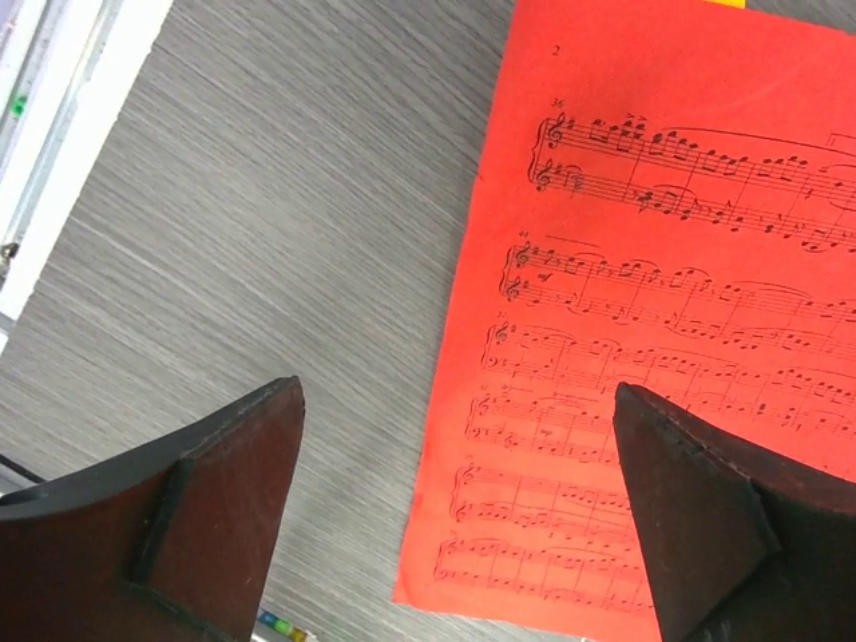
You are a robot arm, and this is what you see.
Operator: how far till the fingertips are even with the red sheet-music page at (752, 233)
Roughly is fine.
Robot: Approx. 8 cm.
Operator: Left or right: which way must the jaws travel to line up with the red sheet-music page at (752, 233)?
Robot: Right for the red sheet-music page at (752, 233).
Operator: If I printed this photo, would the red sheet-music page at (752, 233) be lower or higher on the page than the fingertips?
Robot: The red sheet-music page at (752, 233) is higher in the photo.
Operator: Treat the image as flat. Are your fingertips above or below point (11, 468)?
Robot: The fingertips appear above point (11, 468) in the image.
